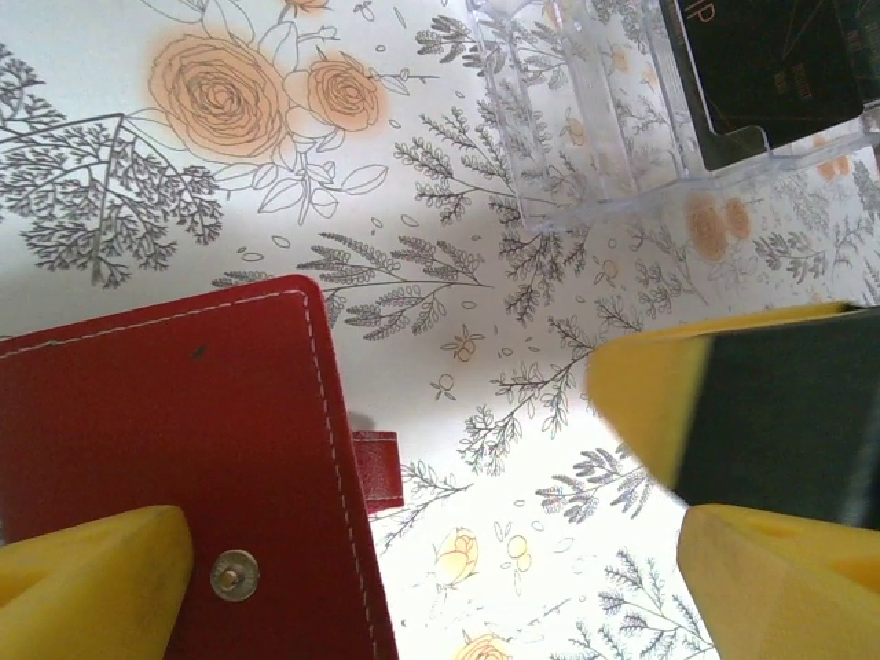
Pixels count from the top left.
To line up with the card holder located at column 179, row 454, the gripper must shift left.
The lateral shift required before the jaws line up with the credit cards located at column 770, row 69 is 12.6 centimeters to the right.
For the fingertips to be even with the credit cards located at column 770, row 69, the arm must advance 16.4 centimeters.
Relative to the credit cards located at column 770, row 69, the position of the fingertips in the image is lower.
